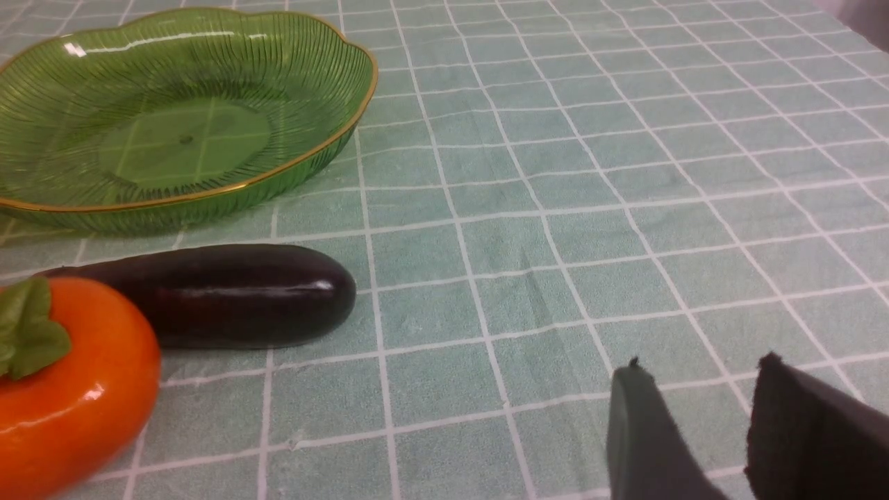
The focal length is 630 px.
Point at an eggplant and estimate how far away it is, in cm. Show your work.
Pixel: (223, 296)
Edges: (197, 248), (197, 348)
Span in pixels = 348 - 248 = 100 px
Real span ~ 4.3 cm
Distance = focal length * real span / span in pixels = 630 * 4.3 / 100 = 27.1 cm
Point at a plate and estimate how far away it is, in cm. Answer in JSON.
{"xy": [177, 113], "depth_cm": 44.0}
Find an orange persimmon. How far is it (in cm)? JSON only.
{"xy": [78, 382], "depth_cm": 20.6}
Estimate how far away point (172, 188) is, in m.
0.37
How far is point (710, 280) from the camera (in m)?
0.32
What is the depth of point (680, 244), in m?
0.34
